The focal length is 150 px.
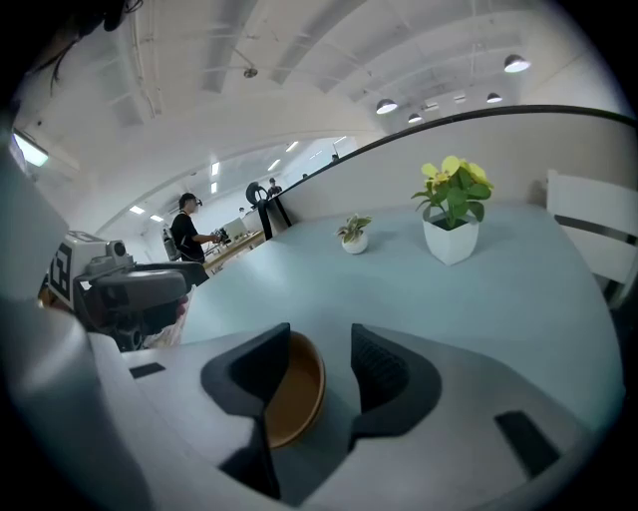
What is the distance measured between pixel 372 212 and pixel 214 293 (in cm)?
69.7

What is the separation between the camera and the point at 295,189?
0.90 metres

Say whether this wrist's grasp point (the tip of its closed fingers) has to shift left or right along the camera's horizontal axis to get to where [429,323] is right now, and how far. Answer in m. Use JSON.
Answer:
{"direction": "right", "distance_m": 0.135}

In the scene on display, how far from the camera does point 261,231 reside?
5.266ft

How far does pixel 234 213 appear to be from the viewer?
14.567 feet

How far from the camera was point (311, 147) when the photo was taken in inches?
171.51

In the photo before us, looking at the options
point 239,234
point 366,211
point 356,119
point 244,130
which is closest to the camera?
point 366,211

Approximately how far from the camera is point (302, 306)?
0.27 meters

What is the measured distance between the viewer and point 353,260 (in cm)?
33.4

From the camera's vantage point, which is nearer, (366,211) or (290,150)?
(366,211)

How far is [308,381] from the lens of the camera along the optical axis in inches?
5.26

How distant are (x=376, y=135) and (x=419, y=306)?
5987 mm

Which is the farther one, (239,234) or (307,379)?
(239,234)

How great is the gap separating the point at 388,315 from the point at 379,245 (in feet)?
0.66

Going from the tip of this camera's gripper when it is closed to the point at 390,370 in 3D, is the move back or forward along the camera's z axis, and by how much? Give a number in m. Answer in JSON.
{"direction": "back", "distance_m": 0.052}

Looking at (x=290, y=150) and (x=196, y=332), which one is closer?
(x=196, y=332)

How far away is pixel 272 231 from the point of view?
1.38 m

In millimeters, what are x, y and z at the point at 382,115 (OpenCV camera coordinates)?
(2091, -4609, 3884)

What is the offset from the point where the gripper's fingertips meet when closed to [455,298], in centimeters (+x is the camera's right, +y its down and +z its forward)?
(18.1, 1.0, 4.6)

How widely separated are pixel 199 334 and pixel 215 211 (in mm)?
5078

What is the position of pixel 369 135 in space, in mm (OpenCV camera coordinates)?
(1579, -3760, 4085)

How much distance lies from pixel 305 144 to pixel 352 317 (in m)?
5.50

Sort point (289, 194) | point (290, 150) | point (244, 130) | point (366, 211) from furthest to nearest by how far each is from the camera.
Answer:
point (290, 150), point (244, 130), point (289, 194), point (366, 211)

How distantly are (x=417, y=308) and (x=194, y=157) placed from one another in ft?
10.16

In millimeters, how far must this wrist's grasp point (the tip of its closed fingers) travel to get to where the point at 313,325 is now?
127

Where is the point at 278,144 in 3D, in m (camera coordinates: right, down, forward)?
(-0.867, -2.171, 2.645)

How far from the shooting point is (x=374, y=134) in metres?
4.19
